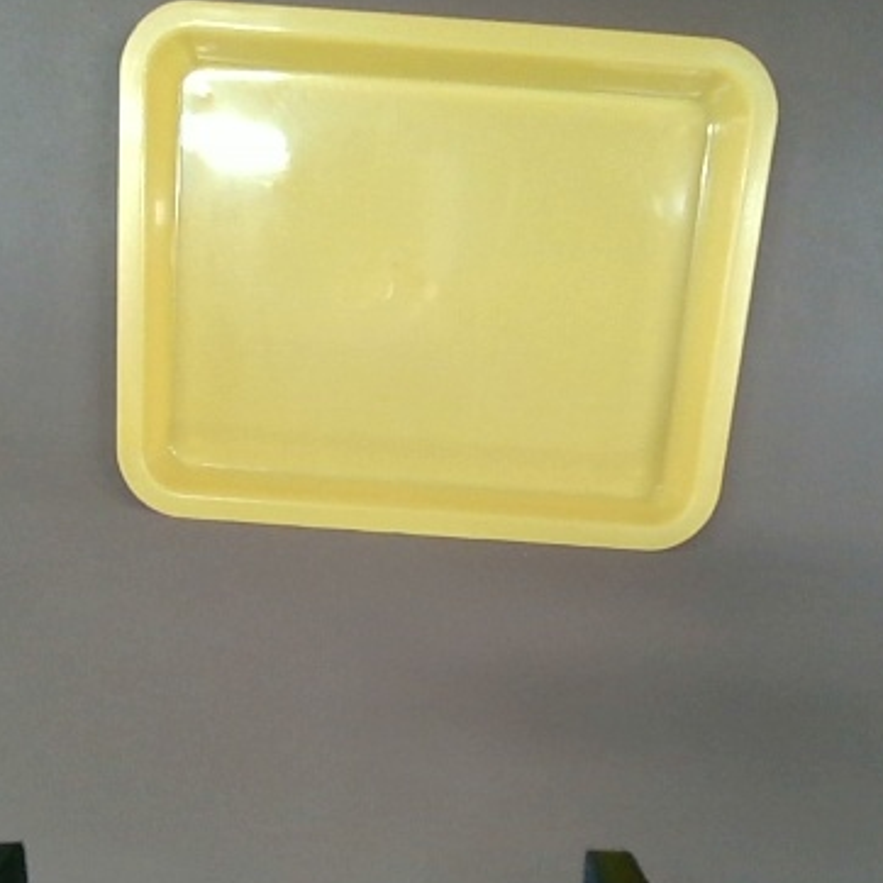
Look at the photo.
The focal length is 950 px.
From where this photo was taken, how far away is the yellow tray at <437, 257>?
Roughly 51.9 cm

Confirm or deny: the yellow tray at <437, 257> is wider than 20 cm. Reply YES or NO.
YES

